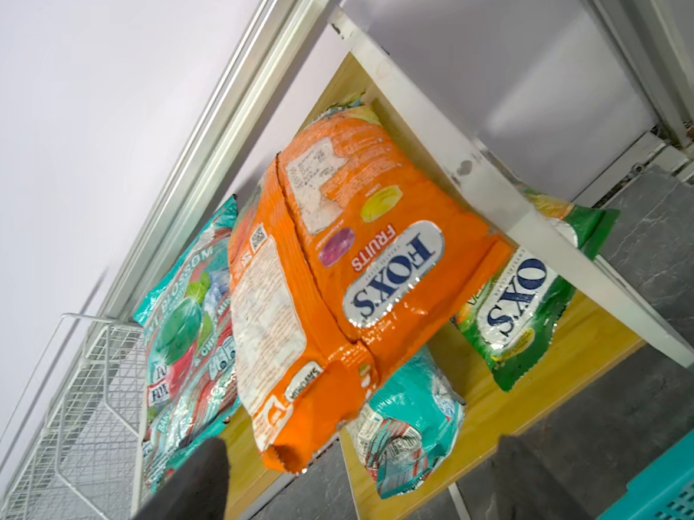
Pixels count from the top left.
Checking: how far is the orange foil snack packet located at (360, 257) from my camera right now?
The depth of the orange foil snack packet located at (360, 257) is 146 millimetres.
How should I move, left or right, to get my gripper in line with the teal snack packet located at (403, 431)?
Relative to the end effector, the teal snack packet located at (403, 431) falls on the right.
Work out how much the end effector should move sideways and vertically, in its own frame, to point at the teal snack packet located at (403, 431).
To line the gripper up with the teal snack packet located at (403, 431) in its own frame, it should move 40 millimetres right and 202 millimetres down.
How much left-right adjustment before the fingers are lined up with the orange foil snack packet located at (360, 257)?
The left-right offset of the orange foil snack packet located at (360, 257) with respect to the end effector is 2 millimetres right.
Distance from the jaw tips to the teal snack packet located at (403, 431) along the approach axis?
To be level with the teal snack packet located at (403, 431), the gripper must still advance 166 millimetres.
